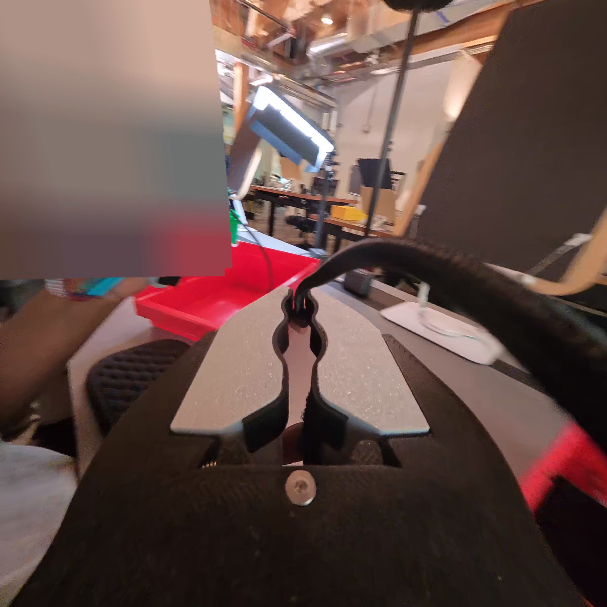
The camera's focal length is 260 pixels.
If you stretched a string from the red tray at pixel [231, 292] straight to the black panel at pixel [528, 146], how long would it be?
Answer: Around 611 millimeters, point to point.
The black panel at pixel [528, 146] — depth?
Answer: Its depth is about 448 millimeters.
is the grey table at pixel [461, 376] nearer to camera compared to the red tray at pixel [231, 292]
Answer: yes
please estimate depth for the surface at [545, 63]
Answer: Approximately 448 millimeters.
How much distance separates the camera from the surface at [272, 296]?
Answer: I'd estimate 116 millimeters.
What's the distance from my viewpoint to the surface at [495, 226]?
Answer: Approximately 469 millimeters.
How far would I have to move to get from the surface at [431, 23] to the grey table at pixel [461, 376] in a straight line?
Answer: Best guess: 4012 millimeters.
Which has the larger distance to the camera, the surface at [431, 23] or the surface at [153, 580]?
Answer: The surface at [431, 23] is farther.
